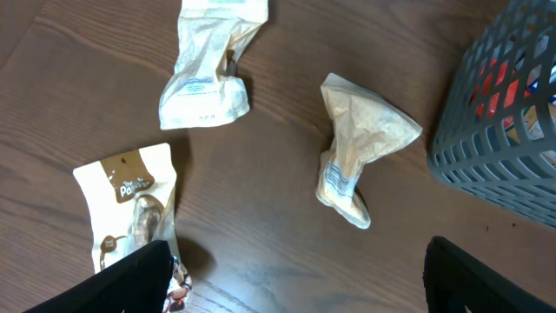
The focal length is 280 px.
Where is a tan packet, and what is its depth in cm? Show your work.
Position in the image: (126, 182)
Endpoints: (93, 244), (174, 227)
Size in the image = √((174 - 93)² + (244 - 227)²) = 83 px
Real size ≈ 11.1 cm
Distance = focal length · real size / size in the image = 280 · 11.1 / 83 = 37.4 cm
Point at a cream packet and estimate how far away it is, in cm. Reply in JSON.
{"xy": [375, 129], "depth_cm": 38.3}
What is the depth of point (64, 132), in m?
0.42
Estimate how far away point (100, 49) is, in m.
0.45
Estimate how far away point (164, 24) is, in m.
0.46
